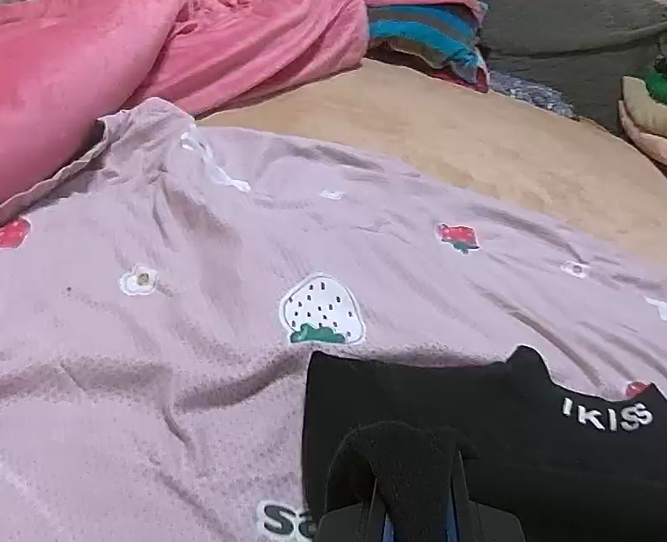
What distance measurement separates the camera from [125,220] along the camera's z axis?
0.45 meters

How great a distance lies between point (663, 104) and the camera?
152.3cm

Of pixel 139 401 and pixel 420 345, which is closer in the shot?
pixel 139 401

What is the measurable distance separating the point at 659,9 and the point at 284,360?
7.291 feet

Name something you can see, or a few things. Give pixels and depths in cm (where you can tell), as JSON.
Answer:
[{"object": "lilac strawberry-print bedspread", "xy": [80, 415], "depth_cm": 25.6}, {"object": "black garment", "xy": [629, 483]}]

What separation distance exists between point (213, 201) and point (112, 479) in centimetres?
26.9

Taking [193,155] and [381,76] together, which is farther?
[381,76]

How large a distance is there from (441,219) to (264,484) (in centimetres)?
40.9

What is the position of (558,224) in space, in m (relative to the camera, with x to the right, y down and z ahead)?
(0.297, -0.068, 0.650)

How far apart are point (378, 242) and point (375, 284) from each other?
0.07 m

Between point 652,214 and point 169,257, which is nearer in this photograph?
point 169,257

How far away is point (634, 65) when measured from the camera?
1.72 metres

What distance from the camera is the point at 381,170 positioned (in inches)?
25.06

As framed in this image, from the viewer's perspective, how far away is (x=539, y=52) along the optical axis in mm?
1746

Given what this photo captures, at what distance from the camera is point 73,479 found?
22.5cm

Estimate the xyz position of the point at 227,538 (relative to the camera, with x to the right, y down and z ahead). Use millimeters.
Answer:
(-54, 124, 220)

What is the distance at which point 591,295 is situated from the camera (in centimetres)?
52.2

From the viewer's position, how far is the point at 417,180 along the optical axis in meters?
0.63
